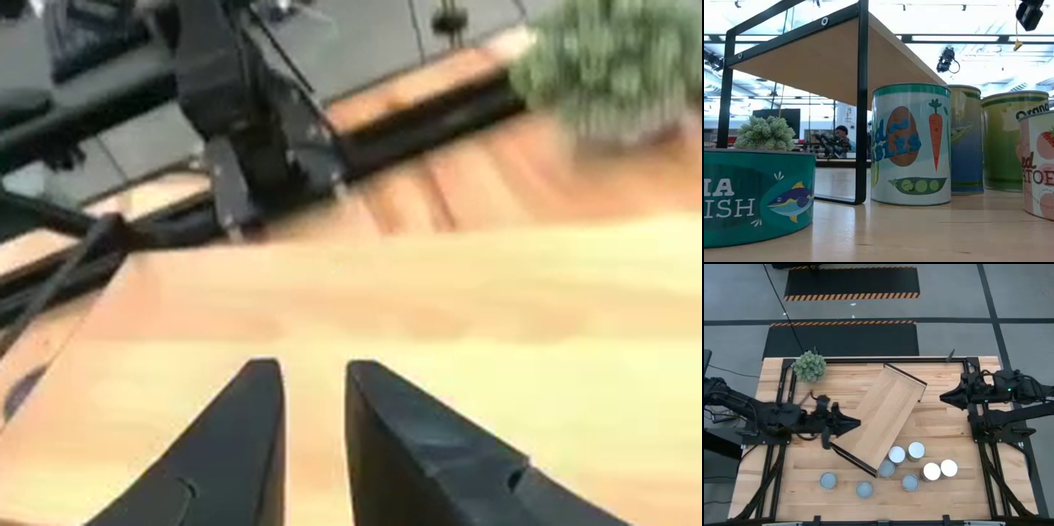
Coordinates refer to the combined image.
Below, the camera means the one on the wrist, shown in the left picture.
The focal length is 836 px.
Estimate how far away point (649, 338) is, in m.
0.33
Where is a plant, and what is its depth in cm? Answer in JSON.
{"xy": [613, 37], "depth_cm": 58.9}
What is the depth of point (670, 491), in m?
0.27
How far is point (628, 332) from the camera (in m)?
0.33
